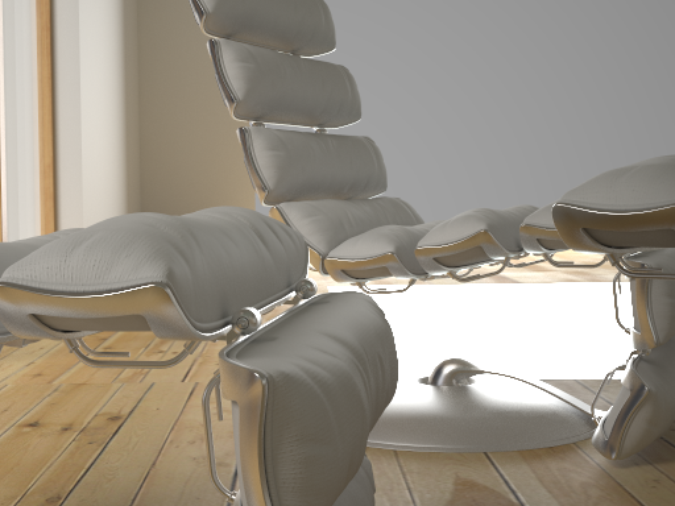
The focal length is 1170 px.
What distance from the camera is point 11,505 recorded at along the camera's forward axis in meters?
1.53

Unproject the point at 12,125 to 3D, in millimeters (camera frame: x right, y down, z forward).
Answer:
(-1309, -512, 4619)

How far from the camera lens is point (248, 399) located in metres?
0.74

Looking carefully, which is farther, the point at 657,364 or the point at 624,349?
the point at 624,349

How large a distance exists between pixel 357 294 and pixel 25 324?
53 cm

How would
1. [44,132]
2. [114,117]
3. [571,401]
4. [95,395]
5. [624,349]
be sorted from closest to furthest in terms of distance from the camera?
[571,401] → [95,395] → [624,349] → [44,132] → [114,117]

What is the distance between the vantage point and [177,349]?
3022mm

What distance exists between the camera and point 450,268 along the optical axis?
1881 millimetres

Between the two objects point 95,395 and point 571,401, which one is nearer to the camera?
point 571,401

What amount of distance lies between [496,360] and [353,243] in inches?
40.0

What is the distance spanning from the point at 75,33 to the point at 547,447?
3996 millimetres

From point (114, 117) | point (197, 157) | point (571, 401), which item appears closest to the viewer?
point (571, 401)

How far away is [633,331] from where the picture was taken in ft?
5.70

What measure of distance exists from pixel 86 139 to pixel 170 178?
1993 mm

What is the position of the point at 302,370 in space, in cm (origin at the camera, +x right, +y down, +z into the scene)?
(-2, 8, 79)

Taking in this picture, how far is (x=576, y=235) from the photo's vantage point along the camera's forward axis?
104 cm

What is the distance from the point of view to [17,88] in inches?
186

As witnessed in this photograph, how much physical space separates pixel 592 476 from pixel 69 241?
1.11 m

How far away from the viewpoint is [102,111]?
5.95 metres

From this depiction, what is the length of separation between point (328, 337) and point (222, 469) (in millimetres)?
836

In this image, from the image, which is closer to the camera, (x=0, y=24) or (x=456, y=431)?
(x=456, y=431)

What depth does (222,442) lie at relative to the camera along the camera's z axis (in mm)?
1918

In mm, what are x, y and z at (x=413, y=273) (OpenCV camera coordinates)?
(121, 32, 1893)
